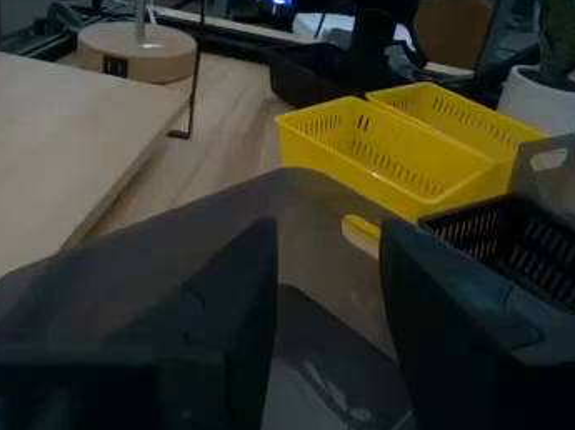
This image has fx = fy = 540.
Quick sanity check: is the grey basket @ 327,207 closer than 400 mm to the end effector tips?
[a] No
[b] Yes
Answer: [b] Yes
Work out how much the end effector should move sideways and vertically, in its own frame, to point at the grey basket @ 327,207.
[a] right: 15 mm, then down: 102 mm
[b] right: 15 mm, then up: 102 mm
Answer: [a] right: 15 mm, then down: 102 mm
